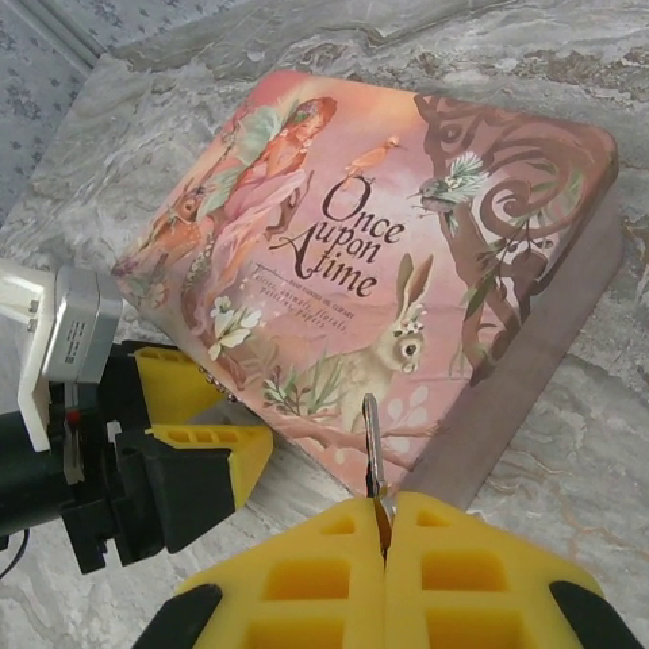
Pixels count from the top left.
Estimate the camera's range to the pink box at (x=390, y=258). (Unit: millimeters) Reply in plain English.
In camera coordinates, the pink box at (x=390, y=258) has a depth of 236 mm.
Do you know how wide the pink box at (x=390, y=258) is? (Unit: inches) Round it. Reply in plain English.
The pink box at (x=390, y=258) has a width of 7 in.
